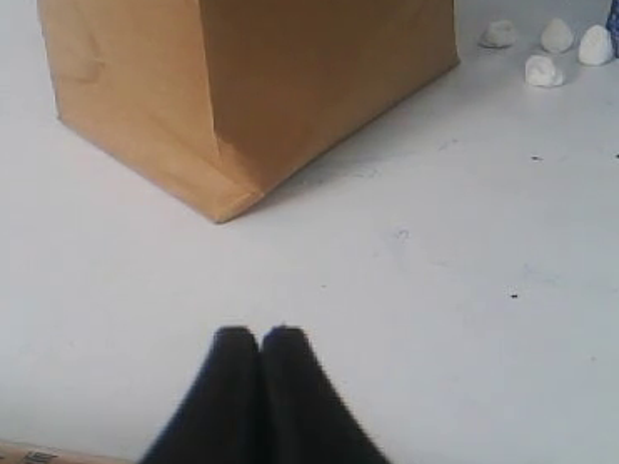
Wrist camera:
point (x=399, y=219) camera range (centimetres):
40
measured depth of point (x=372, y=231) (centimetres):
40
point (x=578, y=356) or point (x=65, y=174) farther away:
point (x=65, y=174)
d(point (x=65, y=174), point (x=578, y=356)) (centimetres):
27
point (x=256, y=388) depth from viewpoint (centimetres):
10
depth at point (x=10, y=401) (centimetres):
32
